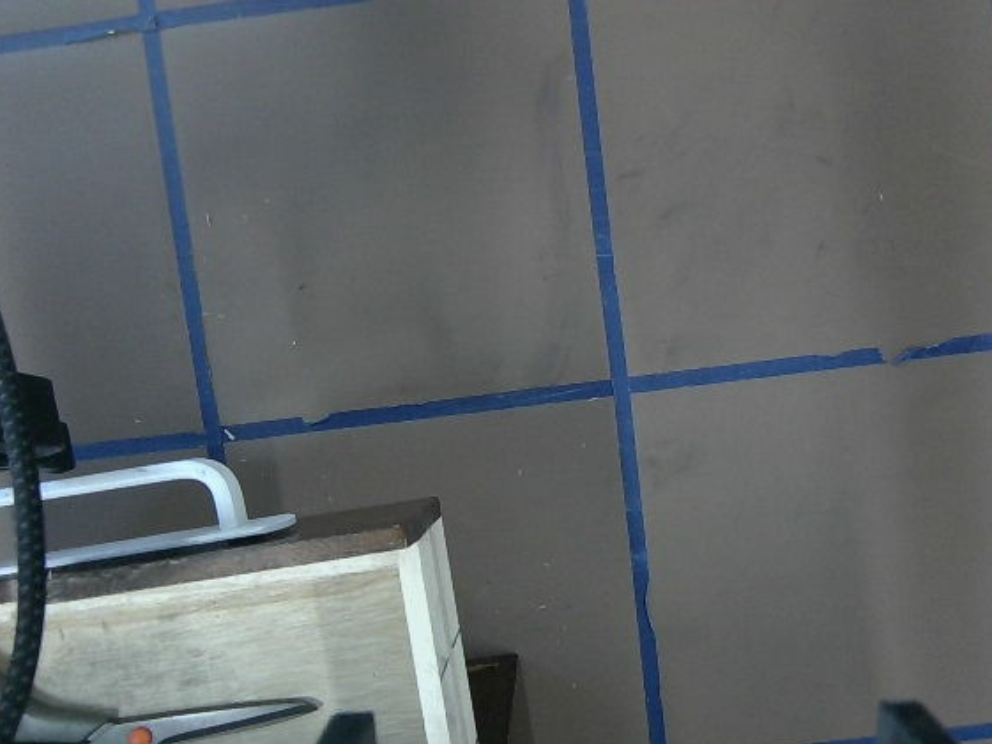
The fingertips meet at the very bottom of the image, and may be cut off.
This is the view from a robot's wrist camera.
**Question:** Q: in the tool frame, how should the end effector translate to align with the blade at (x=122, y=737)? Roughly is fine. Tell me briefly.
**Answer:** 210 millimetres left and 103 millimetres down, then it's aligned.

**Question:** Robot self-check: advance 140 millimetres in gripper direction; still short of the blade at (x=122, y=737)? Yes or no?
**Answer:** yes

